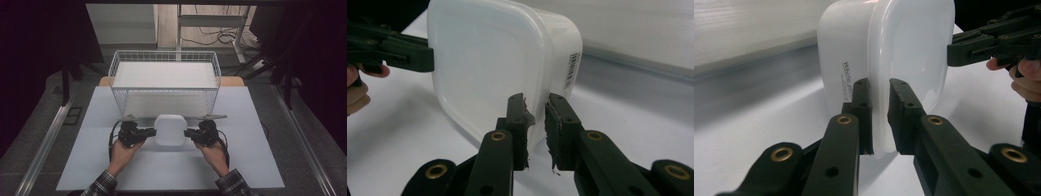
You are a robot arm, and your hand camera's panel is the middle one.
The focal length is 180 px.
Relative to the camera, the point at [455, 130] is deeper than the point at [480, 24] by 101 millimeters.
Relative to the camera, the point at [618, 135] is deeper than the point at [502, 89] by 32 millimeters.
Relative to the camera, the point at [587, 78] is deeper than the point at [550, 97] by 96 millimeters.
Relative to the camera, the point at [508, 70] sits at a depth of 112 millimeters.
